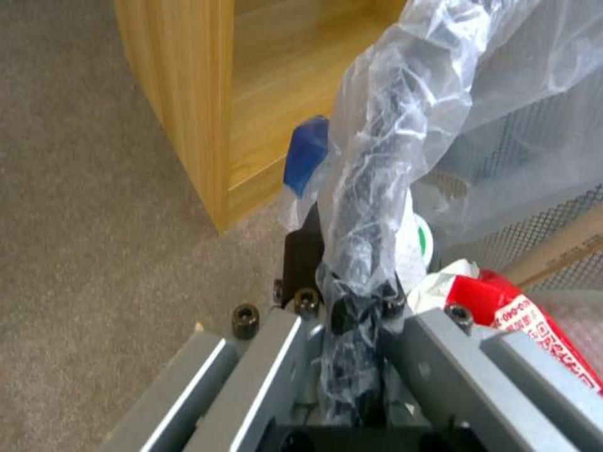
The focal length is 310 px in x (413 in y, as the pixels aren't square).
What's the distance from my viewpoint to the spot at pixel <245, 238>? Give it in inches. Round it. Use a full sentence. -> From the viewpoint of this photo, the spot at pixel <245, 238> is 21 inches away.
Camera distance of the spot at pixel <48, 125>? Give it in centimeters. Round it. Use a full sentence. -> From where the picture was taken, the spot at pixel <48, 125> is about 55 centimeters away.
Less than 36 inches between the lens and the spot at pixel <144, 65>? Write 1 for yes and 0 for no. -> 1
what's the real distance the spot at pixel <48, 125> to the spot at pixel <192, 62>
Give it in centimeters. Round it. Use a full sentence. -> As the crow flies, the spot at pixel <48, 125> to the spot at pixel <192, 62> is 35 centimeters.
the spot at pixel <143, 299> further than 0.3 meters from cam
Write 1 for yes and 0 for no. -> 1
